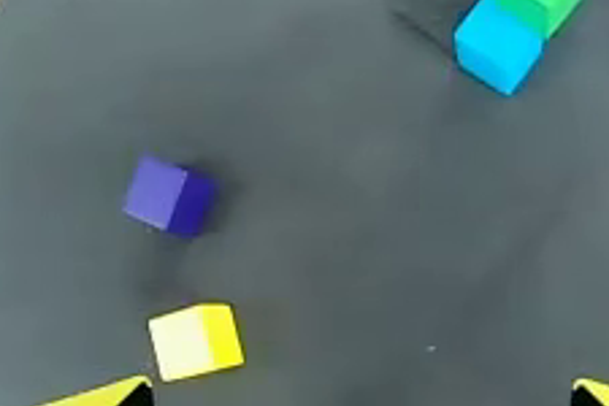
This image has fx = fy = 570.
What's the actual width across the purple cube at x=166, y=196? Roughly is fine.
About 0.04m, judging by the image.
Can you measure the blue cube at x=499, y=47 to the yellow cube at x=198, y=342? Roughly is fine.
It's about 0.19m.
